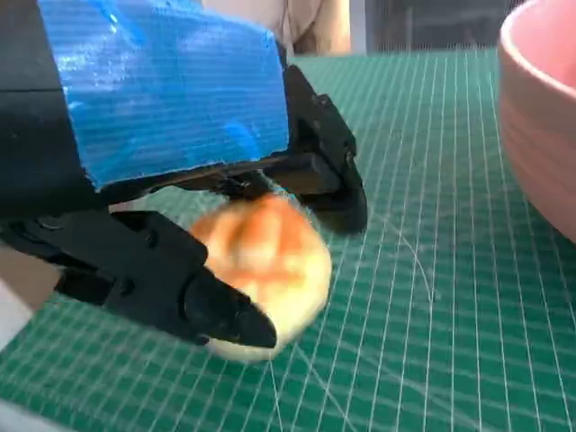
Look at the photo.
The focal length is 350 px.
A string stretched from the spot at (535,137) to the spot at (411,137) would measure 152 millimetres.
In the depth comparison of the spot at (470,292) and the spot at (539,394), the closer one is the spot at (539,394).
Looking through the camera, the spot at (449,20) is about 1144 millimetres away.
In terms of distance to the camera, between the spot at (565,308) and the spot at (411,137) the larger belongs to the spot at (411,137).
